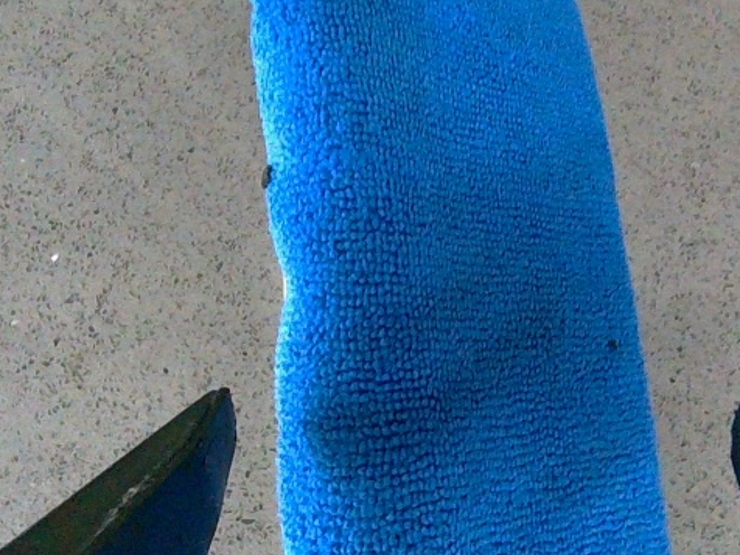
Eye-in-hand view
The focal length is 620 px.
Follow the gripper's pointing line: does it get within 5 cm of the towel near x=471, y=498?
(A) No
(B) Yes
B

